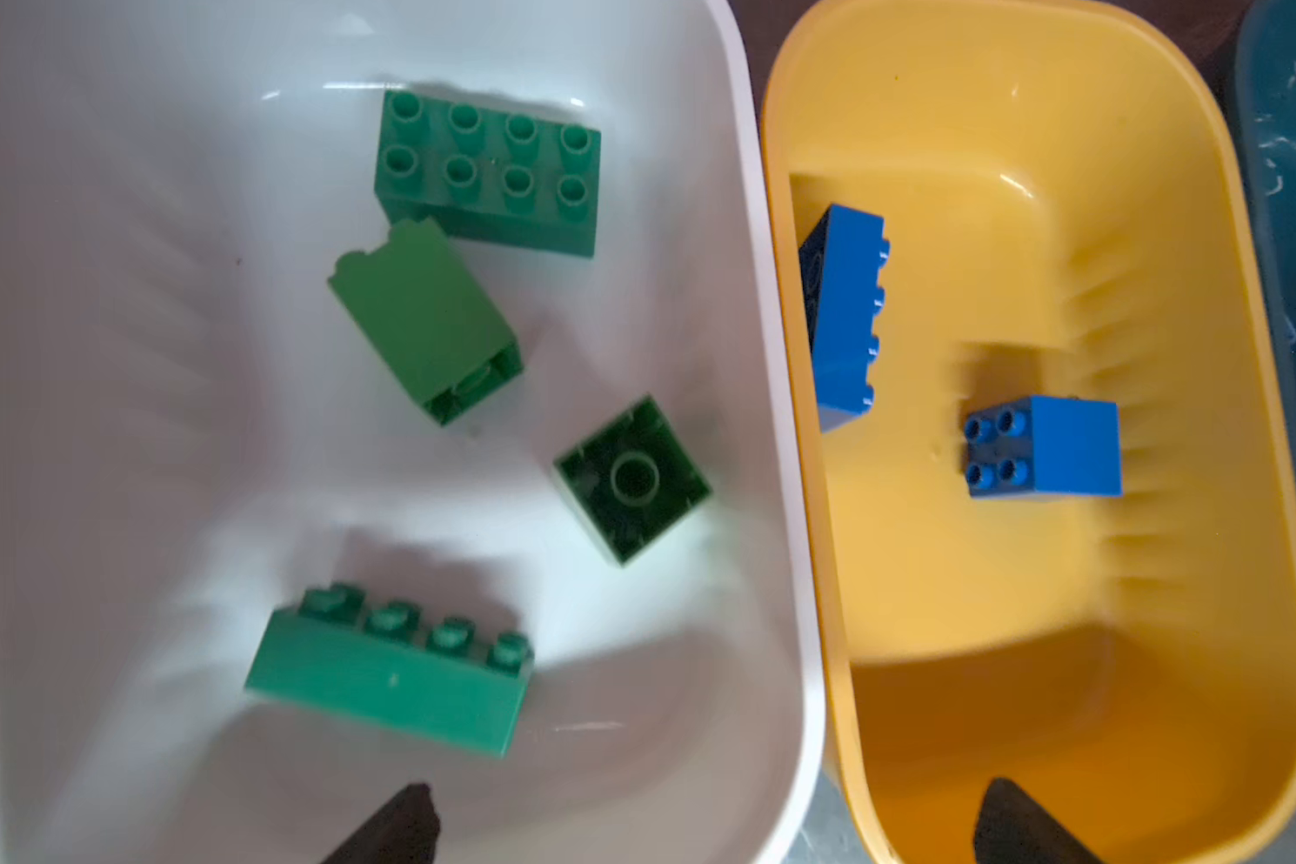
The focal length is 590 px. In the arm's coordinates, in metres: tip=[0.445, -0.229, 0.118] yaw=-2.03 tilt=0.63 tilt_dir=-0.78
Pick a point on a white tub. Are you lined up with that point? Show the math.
White tub: at (149, 325)
Spot straight below the gripper: (630, 691)
Error right in the picture ~ -0.124 m
Error up in the picture ~ 0.093 m
Picture right, in the arm's axes = (cos(yaw), sin(yaw)) = (cos(-2.03), sin(-2.03)) = (-0.443, -0.896)
Picture up, in the arm's axes = (-sin(yaw), cos(yaw)) = (0.896, -0.443)
Move = error right * picture right + error up * picture up = -0.124 * (-0.443, -0.896) + 0.093 * (0.896, -0.443) = (0.138, 0.070) m
Target = tip + move = (0.445, -0.229) + (0.138, 0.070) = (0.583, -0.159) m
Length of the move = sqrt(0.138**2 + 0.070**2) = 0.155 m
Lined up (within 0.02 m)? 0.155 >= 0.02, so no
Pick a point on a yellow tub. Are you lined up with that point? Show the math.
Yellow tub: at (1005, 639)
Spot straight below the gripper: (630, 691)
Error right in the picture ~ 0.144 m
Error up in the picture ~ 0.011 m
Picture right, in the arm's axes = (cos(yaw), sin(yaw)) = (cos(-2.03), sin(-2.03)) = (-0.443, -0.896)
Picture up, in the arm's axes = (-sin(yaw), cos(yaw)) = (0.896, -0.443)
Move = error right * picture right + error up * picture up = 0.144 * (-0.443, -0.896) + 0.011 * (0.896, -0.443) = (-0.054, -0.134) m
Target = tip + move = (0.445, -0.229) + (-0.054, -0.134) = (0.391, -0.363) m
Length of the move = sqrt((-0.054)**2 + (-0.134)**2) = 0.144 m
Lined up (within 0.02 m)? 0.144 >= 0.02, so no
